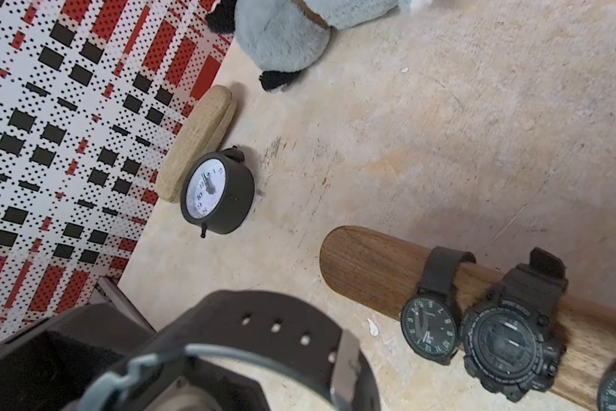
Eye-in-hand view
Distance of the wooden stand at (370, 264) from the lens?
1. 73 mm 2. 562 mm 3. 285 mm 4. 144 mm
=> 3.
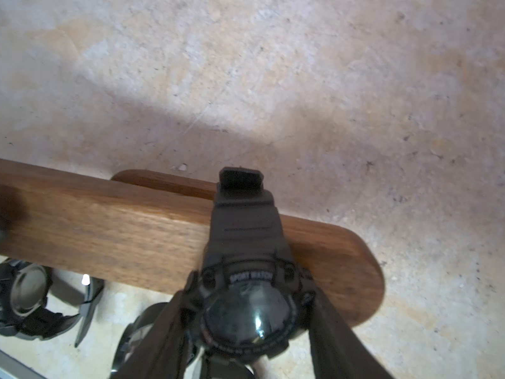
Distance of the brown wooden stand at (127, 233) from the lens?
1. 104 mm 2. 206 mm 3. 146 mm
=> 1.
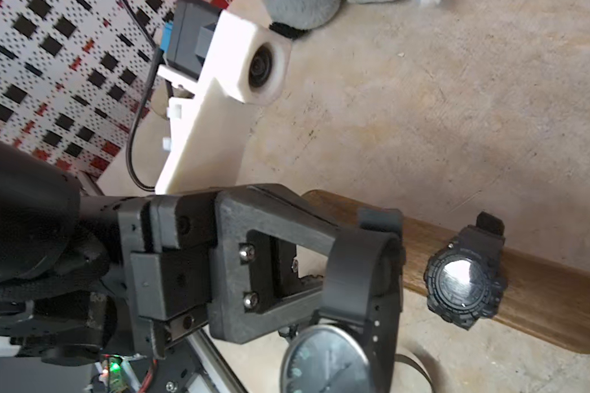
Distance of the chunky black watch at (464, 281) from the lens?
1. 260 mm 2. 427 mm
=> 1.
